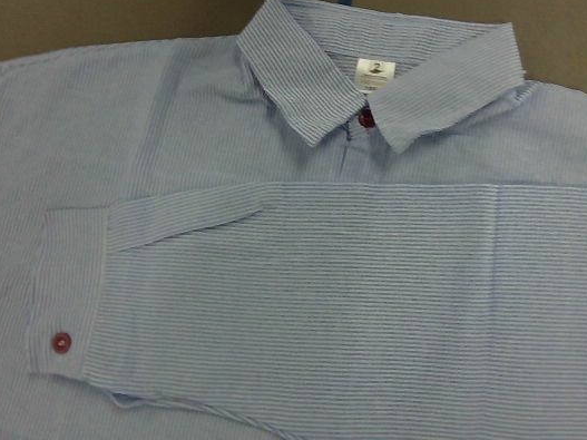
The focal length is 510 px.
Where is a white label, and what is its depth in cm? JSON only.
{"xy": [374, 72], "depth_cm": 35.0}
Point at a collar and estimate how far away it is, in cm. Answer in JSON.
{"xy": [466, 64], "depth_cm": 33.6}
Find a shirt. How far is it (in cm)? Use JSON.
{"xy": [253, 247], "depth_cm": 32.7}
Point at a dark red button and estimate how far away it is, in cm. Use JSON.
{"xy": [62, 340], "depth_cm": 32.1}
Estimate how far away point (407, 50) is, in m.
0.351
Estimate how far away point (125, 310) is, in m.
0.323
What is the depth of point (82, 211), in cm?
33.9
